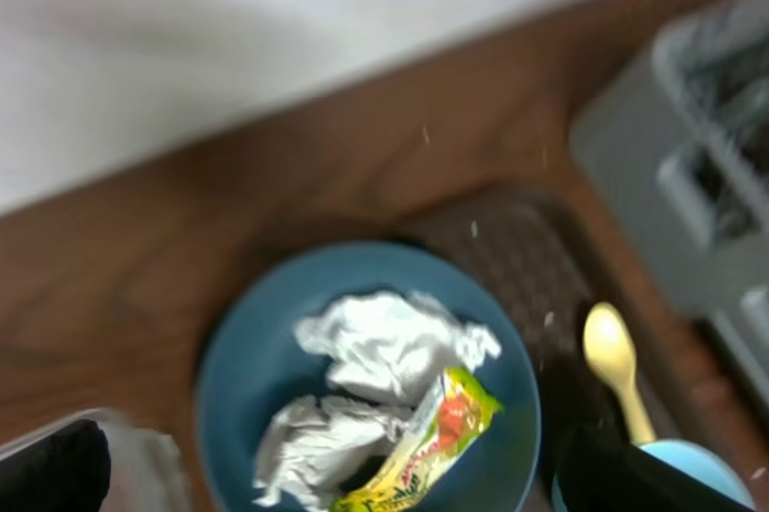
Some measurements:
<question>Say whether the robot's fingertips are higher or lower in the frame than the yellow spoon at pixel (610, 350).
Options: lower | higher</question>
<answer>lower</answer>
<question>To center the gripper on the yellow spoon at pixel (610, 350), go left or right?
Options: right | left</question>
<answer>right</answer>
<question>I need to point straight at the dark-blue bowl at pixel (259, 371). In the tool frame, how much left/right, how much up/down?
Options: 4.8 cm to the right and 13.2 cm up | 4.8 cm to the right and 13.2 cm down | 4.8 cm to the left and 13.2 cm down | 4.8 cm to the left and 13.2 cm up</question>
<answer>4.8 cm to the left and 13.2 cm down</answer>
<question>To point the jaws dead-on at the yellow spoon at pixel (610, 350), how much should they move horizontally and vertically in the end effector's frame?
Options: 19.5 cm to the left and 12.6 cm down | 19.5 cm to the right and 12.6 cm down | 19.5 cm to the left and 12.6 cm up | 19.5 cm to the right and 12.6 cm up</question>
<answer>19.5 cm to the right and 12.6 cm down</answer>
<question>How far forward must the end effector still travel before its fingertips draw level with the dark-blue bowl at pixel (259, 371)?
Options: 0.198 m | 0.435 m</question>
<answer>0.198 m</answer>
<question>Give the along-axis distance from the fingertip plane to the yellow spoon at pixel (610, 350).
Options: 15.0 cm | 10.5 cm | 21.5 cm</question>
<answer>21.5 cm</answer>
